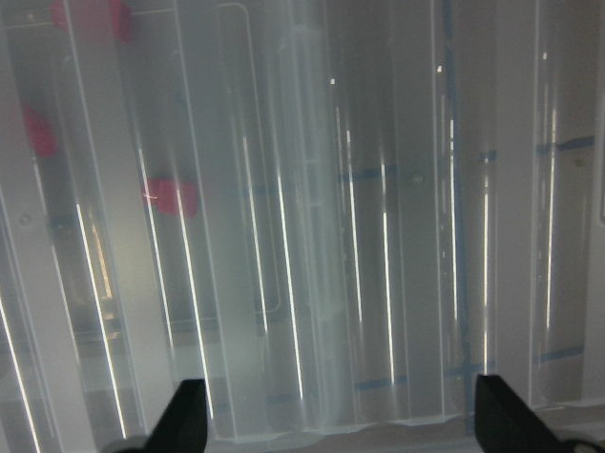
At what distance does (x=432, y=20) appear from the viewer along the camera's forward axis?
0.268 m

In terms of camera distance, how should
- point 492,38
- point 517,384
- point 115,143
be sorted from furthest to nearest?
1. point 517,384
2. point 492,38
3. point 115,143

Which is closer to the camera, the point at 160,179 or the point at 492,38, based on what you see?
the point at 160,179

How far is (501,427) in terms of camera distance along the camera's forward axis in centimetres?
12.5

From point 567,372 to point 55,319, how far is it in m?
0.526

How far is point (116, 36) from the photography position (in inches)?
10.92

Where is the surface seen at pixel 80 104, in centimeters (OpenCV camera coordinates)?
(-14.3, -7.9, 28.5)

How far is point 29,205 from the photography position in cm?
29.6

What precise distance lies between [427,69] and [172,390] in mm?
288

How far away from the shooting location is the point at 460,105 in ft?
1.426

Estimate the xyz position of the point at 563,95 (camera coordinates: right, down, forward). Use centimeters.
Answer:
(26.2, -13.1, 43.6)

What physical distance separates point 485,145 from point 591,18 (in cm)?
15.6

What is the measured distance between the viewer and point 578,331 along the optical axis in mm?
492

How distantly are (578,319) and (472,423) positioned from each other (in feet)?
0.693

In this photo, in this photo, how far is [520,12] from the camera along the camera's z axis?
0.418 m

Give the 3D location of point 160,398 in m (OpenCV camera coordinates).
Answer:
(-0.106, 0.129, 0.333)

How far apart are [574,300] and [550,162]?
160 mm

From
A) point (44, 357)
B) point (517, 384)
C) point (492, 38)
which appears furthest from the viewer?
point (517, 384)

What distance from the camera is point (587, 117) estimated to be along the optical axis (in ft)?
1.448

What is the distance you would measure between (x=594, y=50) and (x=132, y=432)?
541 millimetres

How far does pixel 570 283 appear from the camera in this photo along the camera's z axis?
47.9 centimetres

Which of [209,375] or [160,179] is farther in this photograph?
[209,375]
